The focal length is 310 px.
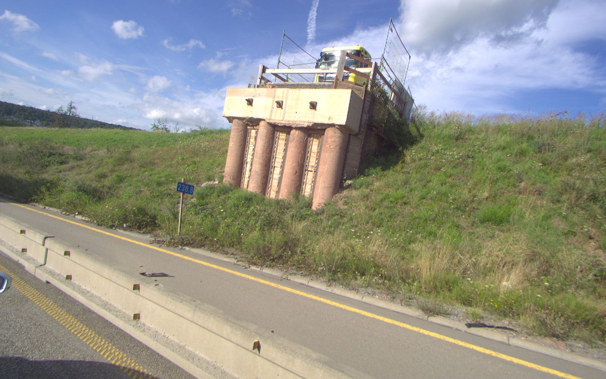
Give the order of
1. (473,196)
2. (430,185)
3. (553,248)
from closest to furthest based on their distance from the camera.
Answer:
(553,248)
(473,196)
(430,185)

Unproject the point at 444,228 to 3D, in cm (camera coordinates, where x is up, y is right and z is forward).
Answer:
(-85, 404, 895)

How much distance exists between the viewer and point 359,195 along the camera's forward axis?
10989mm

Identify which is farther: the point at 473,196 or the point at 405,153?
the point at 405,153

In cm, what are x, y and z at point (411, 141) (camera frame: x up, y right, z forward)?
(246, 480, 1398)

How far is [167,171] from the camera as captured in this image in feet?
52.5

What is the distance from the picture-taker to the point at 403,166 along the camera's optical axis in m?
12.4

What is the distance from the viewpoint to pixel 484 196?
32.0ft

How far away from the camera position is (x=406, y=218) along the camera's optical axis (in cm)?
964

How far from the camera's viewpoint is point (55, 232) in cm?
694

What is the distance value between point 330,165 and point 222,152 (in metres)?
8.41

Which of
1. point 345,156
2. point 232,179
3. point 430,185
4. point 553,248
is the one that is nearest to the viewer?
point 553,248

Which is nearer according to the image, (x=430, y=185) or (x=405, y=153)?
(x=430, y=185)

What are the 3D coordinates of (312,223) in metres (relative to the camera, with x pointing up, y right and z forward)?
(-0.79, 0.28, 10.19)

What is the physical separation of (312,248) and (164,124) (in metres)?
67.3

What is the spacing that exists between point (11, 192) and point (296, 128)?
11.3 m

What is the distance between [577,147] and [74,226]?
16.0 metres

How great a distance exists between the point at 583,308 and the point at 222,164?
14041 mm

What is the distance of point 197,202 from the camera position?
12.5 metres

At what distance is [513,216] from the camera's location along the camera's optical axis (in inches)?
343

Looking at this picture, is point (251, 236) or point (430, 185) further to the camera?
point (430, 185)

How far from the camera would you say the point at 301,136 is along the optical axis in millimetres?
12110

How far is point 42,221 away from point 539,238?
12.2 meters
